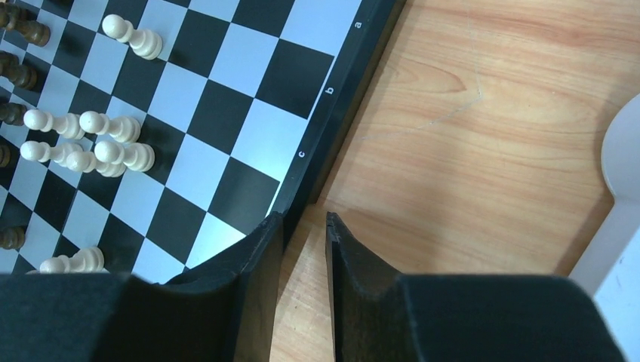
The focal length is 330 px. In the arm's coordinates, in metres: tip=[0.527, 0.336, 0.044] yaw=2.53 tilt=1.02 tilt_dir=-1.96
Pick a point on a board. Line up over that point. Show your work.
Board: pixel (243, 99)
Where the gripper would land: (316, 221)
Error right in the image ≈ -0.033 m
Error up in the image ≈ 0.061 m
Image right, in the arm's axes = (cos(yaw), sin(yaw)) = (cos(2.53), sin(2.53)) = (-0.819, 0.574)
Image up, in the arm's axes = (-sin(yaw), cos(yaw)) = (-0.574, -0.819)
Move = error right × image right + error up × image up = -0.033 × (-0.819, 0.574) + 0.061 × (-0.574, -0.819) = (-0.008, -0.069) m
Target = tip + move = (0.527, 0.336) + (-0.008, -0.069) = (0.519, 0.267) m
Length of the move = √((-0.008)² + (-0.069)²) = 0.069 m
Lined up before moving (within 0.02 m)? 0.069 ≥ 0.02, so no
